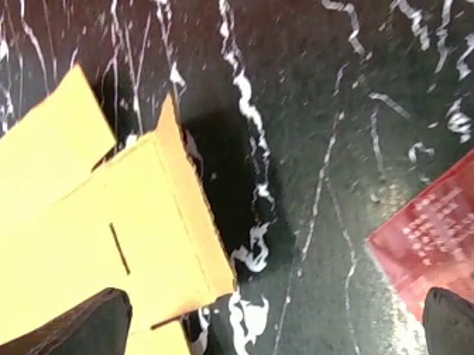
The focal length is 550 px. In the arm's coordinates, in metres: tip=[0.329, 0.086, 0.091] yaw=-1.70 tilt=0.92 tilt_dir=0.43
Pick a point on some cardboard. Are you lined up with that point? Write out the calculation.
Cardboard: pixel (30, 240)
Spot straight below the gripper: (392, 260)
Error right in the image ≈ -0.245 m
Error up in the image ≈ -0.012 m, ignoring height (the point only appears above the landing spot because of the viewpoint)
Image right, in the arm's axes = (cos(yaw), sin(yaw)) = (cos(-1.70), sin(-1.70)) = (-0.129, -0.992)
Image up, in the arm's axes = (-sin(yaw), cos(yaw)) = (0.992, -0.129)
Move = error right · image right + error up · image up = -0.245 · (-0.129, -0.992) + (-0.012) · (0.992, -0.129) = (0.020, 0.245) m
Target = tip + move = (0.329, 0.086) + (0.020, 0.245) = (0.349, 0.331) m
Distance to move = √(0.020² + 0.245²) = 0.246 m
Lined up (within 0.02 m)? 0.246 ≥ 0.02, so no
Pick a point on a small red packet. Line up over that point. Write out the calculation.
Small red packet: pixel (471, 235)
Spot straight below the gripper: (392, 260)
Error right in the image ≈ 0.030 m
Error up in the image ≈ 0.012 m
Image right, in the arm's axes = (cos(yaw), sin(yaw)) = (cos(-1.70), sin(-1.70)) = (-0.129, -0.992)
Image up, in the arm's axes = (-sin(yaw), cos(yaw)) = (0.992, -0.129)
Move = error right · image right + error up · image up = 0.030 · (-0.129, -0.992) + 0.012 · (0.992, -0.129) = (0.008, -0.031) m
Target = tip + move = (0.329, 0.086) + (0.008, -0.031) = (0.337, 0.055) m
Distance to move = √(0.008² + (-0.031)²) = 0.032 m
Lined up to begin with (within 0.02 m)? 0.032 ≥ 0.02, so no
